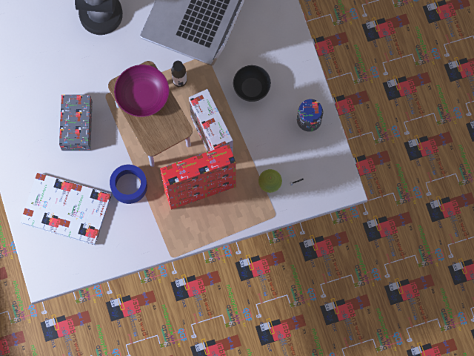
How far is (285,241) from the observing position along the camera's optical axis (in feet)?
16.963

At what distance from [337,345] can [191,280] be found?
56.5 cm

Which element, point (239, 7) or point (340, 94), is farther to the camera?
point (340, 94)

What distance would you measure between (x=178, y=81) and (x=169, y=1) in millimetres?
277

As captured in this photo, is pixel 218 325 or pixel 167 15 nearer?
pixel 167 15

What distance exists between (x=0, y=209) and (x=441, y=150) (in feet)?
5.286

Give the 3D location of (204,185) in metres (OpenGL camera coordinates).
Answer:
(-0.092, -0.022, -4.142)

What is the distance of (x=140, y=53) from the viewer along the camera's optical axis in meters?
4.395

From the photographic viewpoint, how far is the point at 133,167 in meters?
4.252

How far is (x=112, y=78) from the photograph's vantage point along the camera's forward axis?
4188 millimetres

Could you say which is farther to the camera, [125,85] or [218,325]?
[218,325]

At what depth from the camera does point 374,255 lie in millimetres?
5157

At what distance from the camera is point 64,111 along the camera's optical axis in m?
4.277

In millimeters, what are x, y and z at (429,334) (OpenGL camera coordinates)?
(680, -549, -5085)

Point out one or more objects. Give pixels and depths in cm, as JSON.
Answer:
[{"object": "bowl", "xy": [141, 90], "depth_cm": 417.4}, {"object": "bottle", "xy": [178, 74], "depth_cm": 426.3}]

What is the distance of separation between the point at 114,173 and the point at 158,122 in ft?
0.727

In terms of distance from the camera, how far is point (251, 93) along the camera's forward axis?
14.297ft

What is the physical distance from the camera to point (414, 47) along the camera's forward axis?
535.9cm
